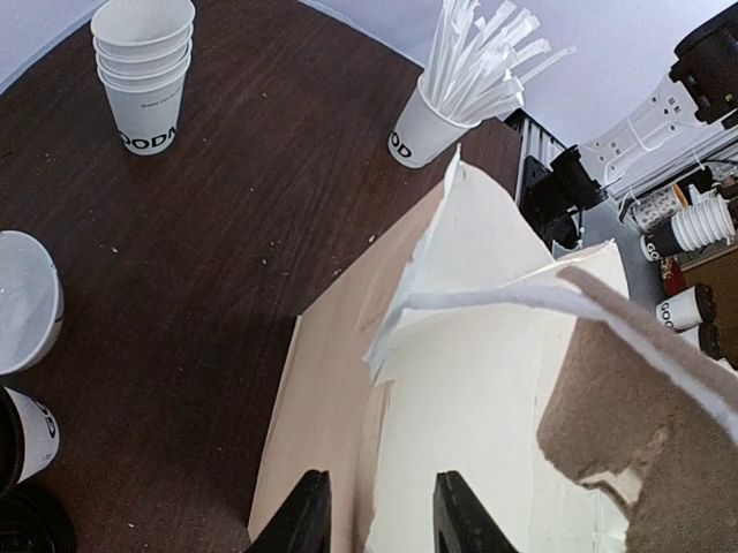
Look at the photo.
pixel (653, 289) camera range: 69.4 cm
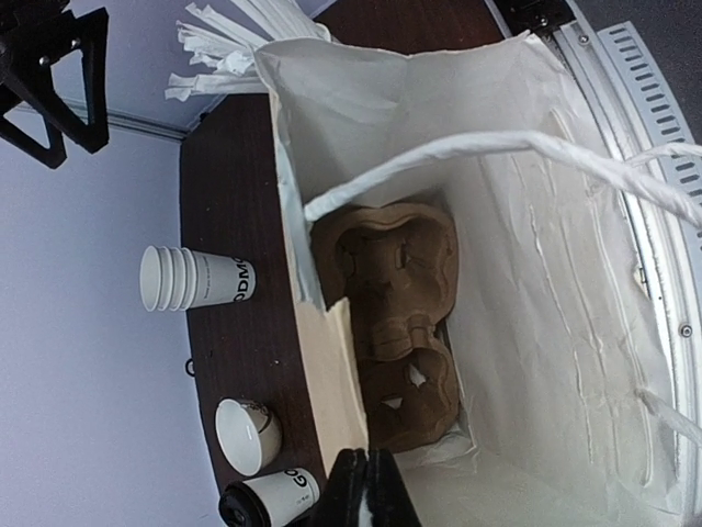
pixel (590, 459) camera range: 25.4 cm
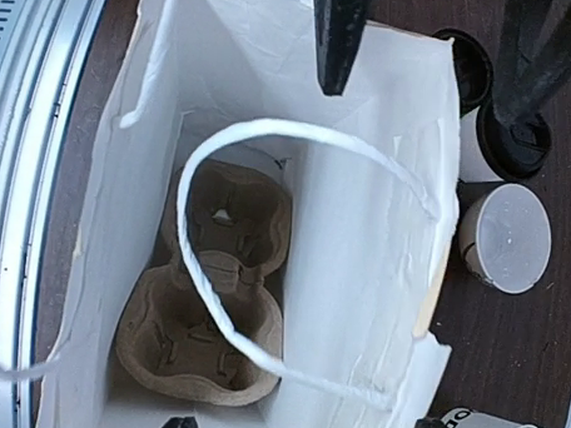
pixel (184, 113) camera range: 33.6 cm
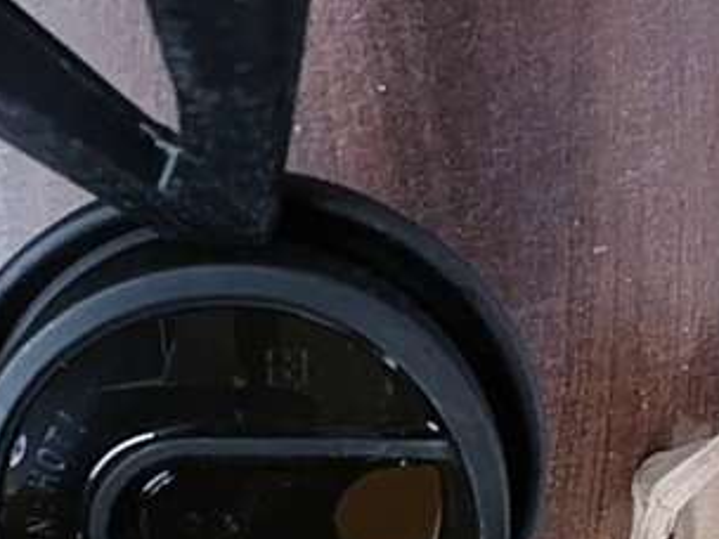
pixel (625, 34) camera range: 21.7 cm
